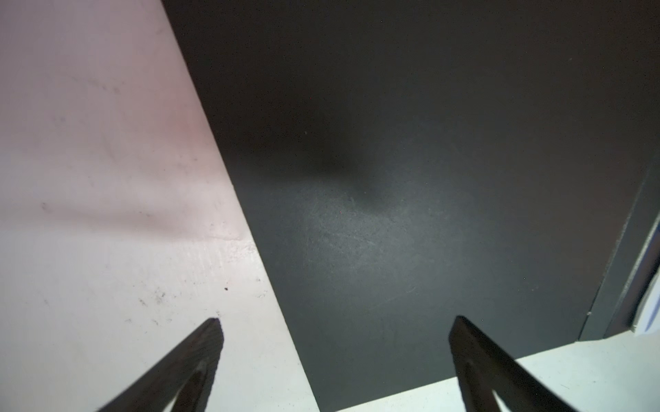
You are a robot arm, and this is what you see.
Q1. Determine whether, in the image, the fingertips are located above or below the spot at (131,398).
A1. above

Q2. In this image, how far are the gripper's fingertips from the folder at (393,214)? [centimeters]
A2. 6.5

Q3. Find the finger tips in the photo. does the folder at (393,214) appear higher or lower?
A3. higher

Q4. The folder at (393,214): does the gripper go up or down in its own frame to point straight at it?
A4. up

